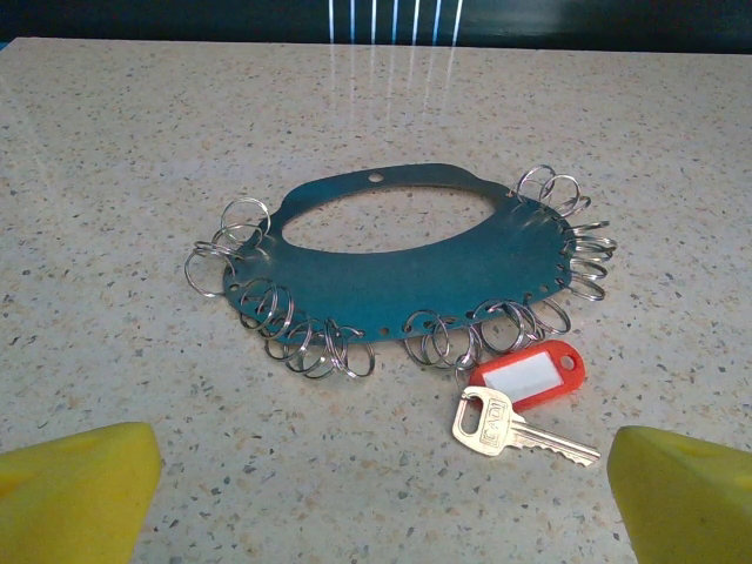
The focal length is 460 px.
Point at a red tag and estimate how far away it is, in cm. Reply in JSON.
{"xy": [529, 376], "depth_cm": 18.3}
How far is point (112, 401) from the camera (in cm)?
17.2
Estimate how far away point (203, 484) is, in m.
0.153
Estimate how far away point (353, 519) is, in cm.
14.8
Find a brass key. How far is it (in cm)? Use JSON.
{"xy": [507, 425], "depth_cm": 16.8}
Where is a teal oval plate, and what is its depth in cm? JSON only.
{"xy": [388, 270], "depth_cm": 21.7}
